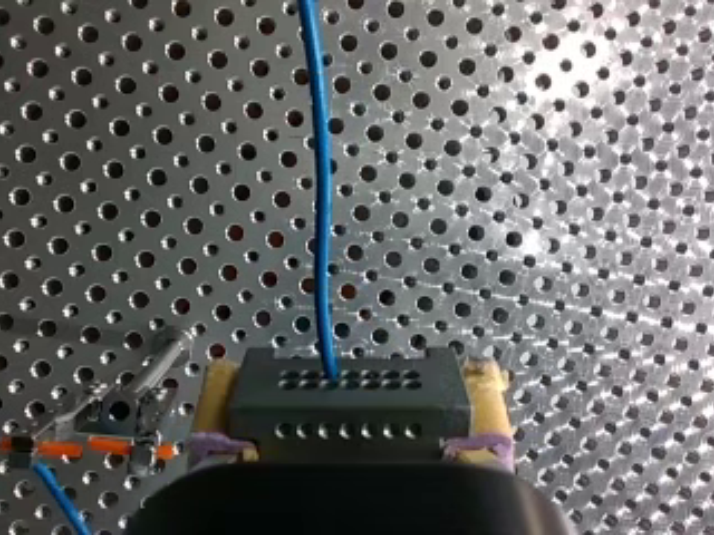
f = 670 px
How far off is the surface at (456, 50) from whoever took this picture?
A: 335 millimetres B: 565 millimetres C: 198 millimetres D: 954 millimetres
A
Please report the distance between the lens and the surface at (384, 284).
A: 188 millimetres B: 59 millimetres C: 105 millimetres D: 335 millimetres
D
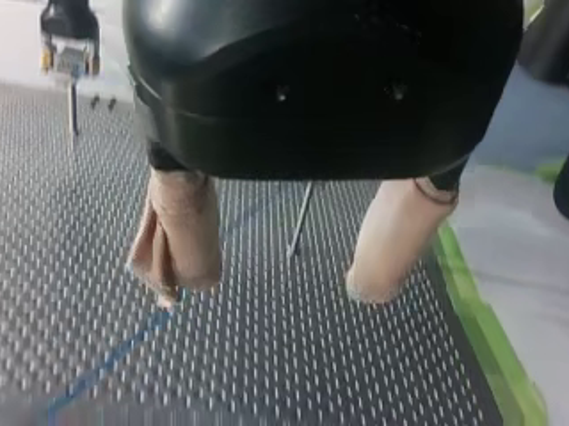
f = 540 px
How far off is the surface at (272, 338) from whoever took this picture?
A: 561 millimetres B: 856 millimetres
A
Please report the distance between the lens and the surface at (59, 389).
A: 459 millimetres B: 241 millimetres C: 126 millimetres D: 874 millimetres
A
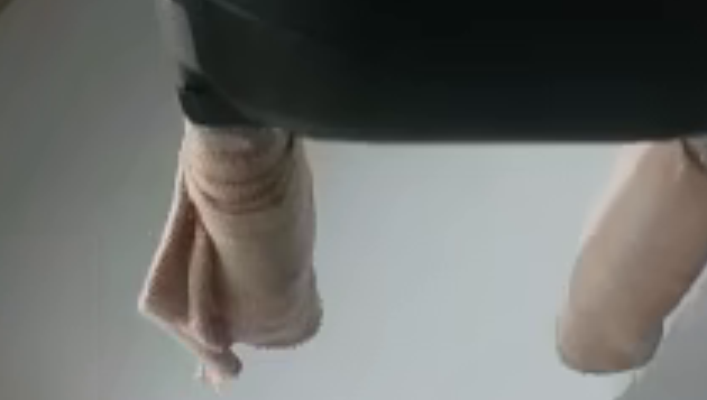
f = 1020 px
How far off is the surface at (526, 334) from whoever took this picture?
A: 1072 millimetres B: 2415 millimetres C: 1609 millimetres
A
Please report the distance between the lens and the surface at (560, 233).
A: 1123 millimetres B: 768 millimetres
A
